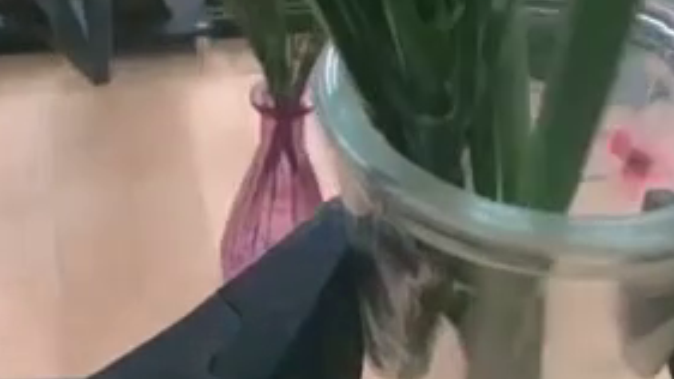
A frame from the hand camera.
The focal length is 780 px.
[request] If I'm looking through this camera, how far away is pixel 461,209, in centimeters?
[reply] 7.3
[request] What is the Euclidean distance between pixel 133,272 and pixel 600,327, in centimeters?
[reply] 44.0
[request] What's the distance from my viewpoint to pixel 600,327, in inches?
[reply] 3.1
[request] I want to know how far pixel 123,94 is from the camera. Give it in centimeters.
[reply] 61.4
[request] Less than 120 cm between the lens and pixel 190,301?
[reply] Yes
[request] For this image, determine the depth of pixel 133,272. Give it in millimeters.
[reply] 492
